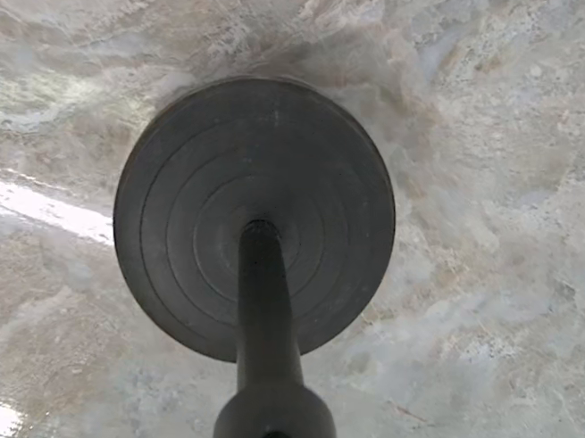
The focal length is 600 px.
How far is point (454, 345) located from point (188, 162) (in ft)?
0.576

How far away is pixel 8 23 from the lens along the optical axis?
9.69 inches

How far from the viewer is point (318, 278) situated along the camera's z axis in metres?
0.243

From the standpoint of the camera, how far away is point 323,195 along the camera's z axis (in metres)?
0.236

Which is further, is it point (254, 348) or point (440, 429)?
point (440, 429)

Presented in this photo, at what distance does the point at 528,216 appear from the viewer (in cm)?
29.6

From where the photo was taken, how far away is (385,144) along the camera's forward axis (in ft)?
0.909

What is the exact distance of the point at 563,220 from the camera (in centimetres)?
29.8

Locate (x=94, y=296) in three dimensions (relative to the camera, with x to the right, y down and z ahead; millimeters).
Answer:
(-95, 34, 293)

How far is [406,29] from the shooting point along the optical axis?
25.9 centimetres

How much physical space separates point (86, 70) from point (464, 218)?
18.6cm

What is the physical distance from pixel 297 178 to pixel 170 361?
0.128 metres

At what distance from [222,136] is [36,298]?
0.131 meters

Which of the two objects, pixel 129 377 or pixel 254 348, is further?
pixel 129 377

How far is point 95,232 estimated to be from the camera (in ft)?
0.923

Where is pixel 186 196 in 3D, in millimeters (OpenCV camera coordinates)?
(-40, -9, 230)

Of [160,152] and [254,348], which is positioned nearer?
[254,348]

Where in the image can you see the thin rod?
[264,295]
